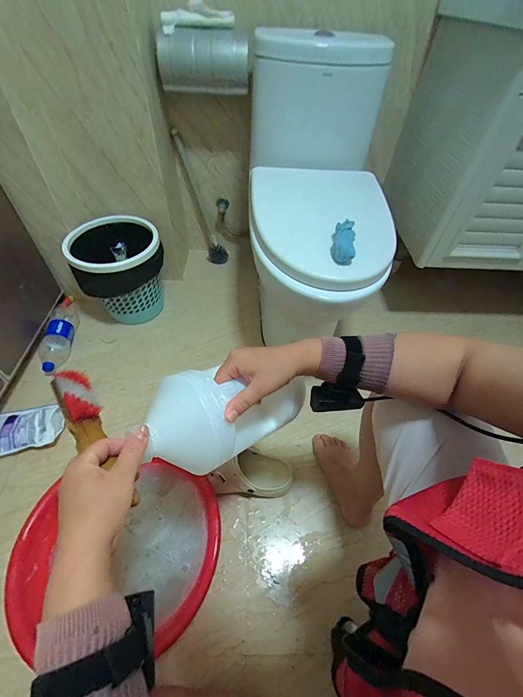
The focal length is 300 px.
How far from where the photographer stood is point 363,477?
0.70m

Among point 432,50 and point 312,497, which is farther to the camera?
point 432,50

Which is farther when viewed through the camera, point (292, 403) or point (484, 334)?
point (484, 334)

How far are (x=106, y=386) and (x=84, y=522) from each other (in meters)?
0.69

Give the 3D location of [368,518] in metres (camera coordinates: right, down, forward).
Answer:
(0.242, 0.383, 0.686)

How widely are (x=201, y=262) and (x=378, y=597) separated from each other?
3.841ft

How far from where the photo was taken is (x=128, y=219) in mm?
939

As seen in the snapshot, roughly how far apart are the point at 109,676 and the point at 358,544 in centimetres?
60.4

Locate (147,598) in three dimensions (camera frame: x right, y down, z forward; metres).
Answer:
(-0.113, 0.248, 0.301)

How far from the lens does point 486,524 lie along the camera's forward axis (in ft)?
0.73

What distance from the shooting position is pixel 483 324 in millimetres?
1116

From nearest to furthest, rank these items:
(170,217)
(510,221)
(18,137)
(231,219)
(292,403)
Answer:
1. (292,403)
2. (18,137)
3. (510,221)
4. (170,217)
5. (231,219)

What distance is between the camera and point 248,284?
3.887ft

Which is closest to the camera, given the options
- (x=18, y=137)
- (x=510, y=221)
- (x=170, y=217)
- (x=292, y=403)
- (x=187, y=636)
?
(x=292, y=403)

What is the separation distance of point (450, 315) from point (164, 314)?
1.05 meters

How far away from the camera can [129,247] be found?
1.04m

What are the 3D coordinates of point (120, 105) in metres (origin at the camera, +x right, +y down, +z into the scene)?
(-0.359, -0.617, 0.772)

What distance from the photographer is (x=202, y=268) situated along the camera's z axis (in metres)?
1.24

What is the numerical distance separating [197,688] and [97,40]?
132.1 centimetres

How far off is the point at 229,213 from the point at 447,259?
79.1cm

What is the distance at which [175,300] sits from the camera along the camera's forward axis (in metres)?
1.14

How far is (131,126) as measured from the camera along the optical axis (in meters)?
0.81
